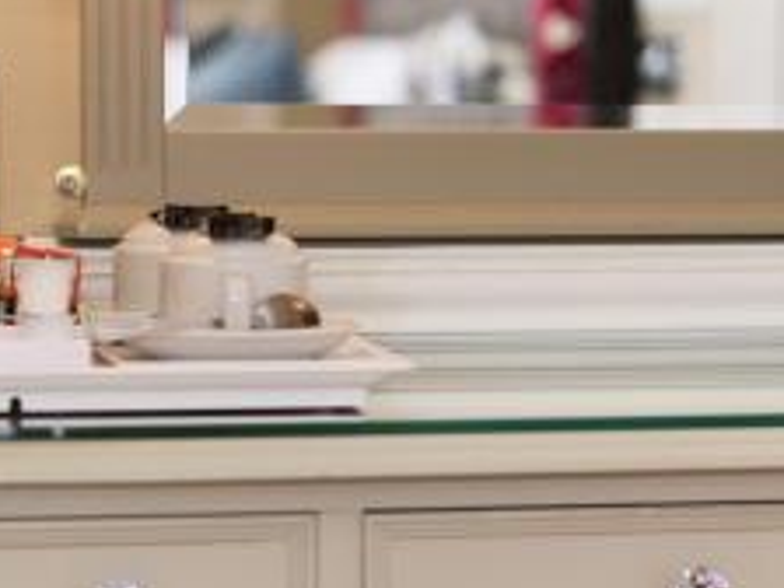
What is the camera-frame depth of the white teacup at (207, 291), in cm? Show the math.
Edge pixels: (160, 290), (254, 290)
Actual span across the view ≈ 6.4 cm
Span in pixels = 254 - 160 = 94 px
Focal length ≈ 4110 px
Depth = focal length * actual span / span in pixels = 4110 * 6.4 / 94 = 279.8 cm
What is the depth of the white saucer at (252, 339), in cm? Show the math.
Edge pixels: (122, 346), (345, 341)
Actual span across the view ≈ 15.1 cm
Span in pixels = sqrt((345 - 122)^2 + (346 - 341)^2) = 223 px
Depth = focal length * actual span / span in pixels = 4110 * 15.1 / 223 = 278.3 cm
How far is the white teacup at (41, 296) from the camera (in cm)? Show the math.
Edge pixels: (47, 256), (46, 327)
Actual span across the view ≈ 4.8 cm
Span in pixels = sqrt((47 - 46)^2 + (327 - 256)^2) = 71 px
Depth = focal length * actual span / span in pixels = 4110 * 4.8 / 71 = 277.9 cm
